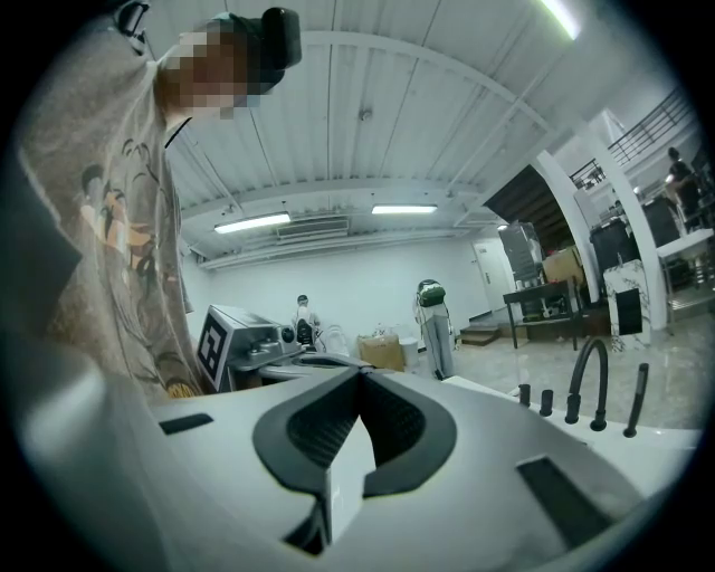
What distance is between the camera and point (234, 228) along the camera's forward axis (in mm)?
2041

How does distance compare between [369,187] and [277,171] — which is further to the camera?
[369,187]

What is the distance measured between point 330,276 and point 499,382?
10.503 feet

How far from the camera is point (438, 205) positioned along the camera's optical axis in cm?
302.0

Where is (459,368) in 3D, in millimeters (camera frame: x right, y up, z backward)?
(1480, -1300, -2069)

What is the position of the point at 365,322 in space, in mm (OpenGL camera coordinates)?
(165, -877, -3327)

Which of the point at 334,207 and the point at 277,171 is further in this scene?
the point at 334,207

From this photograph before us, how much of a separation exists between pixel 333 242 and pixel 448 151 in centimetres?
235.7

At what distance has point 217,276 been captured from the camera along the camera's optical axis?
309.7cm

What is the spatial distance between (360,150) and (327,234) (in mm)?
1579

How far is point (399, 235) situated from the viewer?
3337 mm

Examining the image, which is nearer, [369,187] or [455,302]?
[369,187]

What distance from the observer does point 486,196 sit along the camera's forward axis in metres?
2.490

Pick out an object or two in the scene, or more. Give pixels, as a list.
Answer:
- faucet (604, 382)

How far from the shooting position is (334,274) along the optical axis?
345.7 cm

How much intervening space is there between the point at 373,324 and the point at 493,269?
12.165 feet

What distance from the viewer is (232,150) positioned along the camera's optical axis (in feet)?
4.100

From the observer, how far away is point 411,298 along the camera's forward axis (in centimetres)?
354.5
